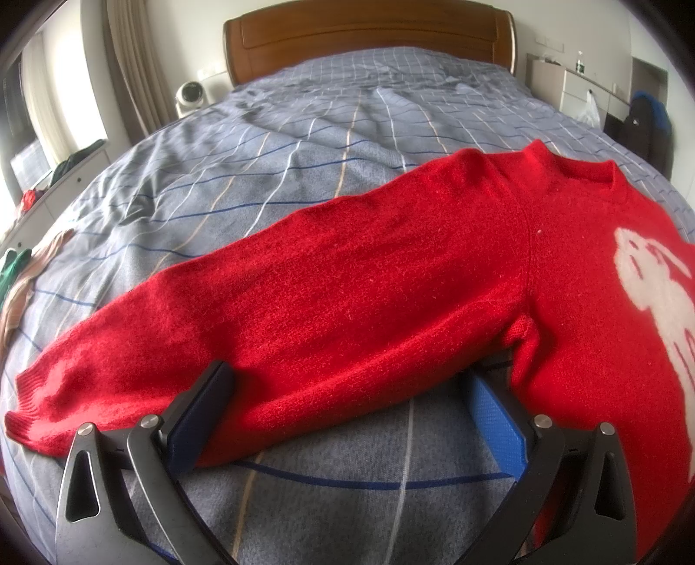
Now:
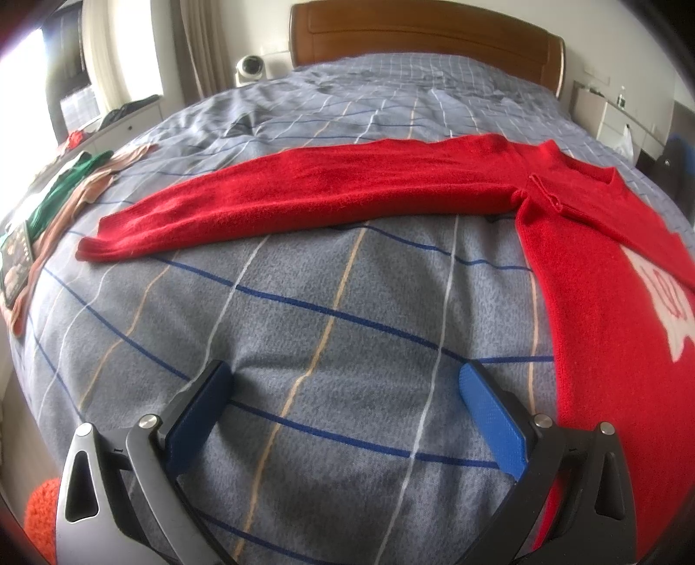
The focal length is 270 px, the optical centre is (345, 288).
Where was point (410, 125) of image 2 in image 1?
[343, 160]
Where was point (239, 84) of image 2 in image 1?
[181, 115]
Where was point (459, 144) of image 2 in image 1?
[417, 181]
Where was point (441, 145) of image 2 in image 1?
[389, 194]
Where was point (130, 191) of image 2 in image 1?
[38, 326]
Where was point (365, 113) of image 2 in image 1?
[284, 150]
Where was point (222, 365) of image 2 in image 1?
on the gripper
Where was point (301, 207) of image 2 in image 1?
hidden
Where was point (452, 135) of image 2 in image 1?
[405, 165]
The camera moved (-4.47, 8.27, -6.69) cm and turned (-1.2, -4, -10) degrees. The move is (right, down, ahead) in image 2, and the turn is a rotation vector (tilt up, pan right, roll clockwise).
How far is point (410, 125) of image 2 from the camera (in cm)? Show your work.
In image 1: (343, 160)
Lens distortion: too large to triangulate
Depth by eye ~ 26.4 cm
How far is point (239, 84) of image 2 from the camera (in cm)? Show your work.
In image 1: (181, 115)
Lens distortion: too large to triangulate
Depth by eye ~ 141.7 cm
